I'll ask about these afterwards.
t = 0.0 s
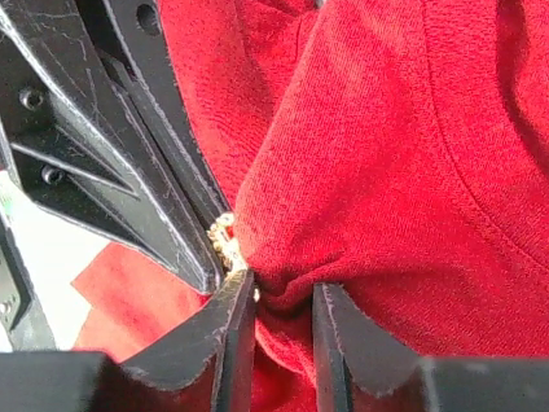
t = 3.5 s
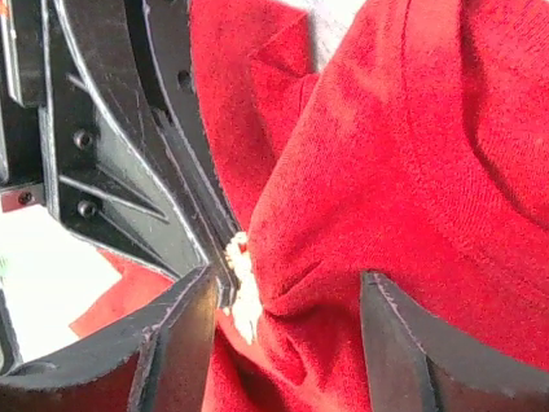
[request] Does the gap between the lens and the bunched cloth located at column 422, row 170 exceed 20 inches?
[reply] No
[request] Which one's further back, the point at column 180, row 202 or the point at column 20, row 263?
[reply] The point at column 20, row 263
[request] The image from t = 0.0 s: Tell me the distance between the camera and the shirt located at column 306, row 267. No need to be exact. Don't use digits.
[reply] Five inches
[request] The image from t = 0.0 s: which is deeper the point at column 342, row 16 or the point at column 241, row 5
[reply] The point at column 241, row 5
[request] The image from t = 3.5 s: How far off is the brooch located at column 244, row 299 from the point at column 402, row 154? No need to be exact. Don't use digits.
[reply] Three inches
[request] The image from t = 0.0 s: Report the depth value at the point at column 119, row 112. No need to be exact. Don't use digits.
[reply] Six inches
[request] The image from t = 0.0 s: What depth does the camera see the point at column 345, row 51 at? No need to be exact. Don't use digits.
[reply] Six inches
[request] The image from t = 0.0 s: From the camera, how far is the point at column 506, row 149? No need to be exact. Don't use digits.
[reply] Five inches
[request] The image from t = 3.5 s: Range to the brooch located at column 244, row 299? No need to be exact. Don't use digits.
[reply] Seven inches
